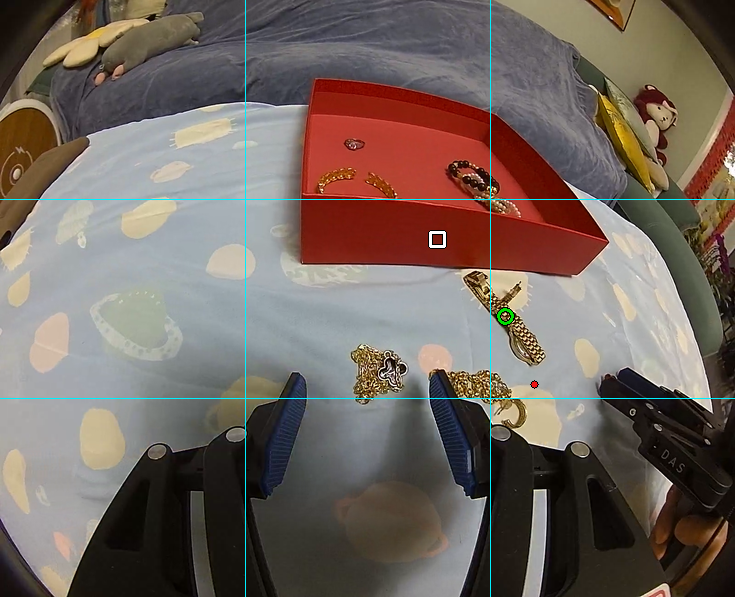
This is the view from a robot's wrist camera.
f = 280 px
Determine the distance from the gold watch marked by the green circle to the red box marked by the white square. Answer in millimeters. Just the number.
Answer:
66
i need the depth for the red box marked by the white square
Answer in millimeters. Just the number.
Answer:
156
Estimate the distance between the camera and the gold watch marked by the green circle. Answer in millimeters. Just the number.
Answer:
166
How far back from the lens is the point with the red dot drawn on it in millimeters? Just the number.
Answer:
150
